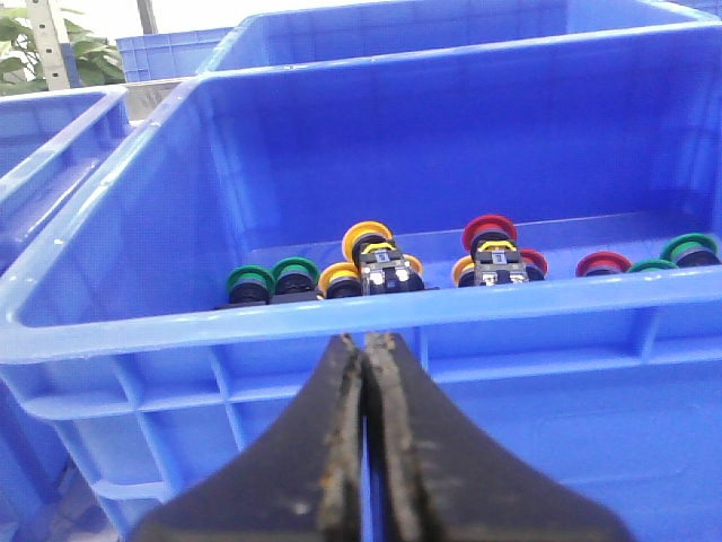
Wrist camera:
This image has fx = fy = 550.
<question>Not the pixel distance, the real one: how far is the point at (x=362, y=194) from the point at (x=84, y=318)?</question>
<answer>11.3 inches</answer>
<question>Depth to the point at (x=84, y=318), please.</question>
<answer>8.9 inches</answer>
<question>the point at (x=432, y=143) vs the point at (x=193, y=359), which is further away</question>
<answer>The point at (x=432, y=143)</answer>
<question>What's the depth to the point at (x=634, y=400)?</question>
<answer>7.4 inches</answer>
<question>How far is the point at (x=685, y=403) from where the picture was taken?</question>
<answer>7.5 inches</answer>
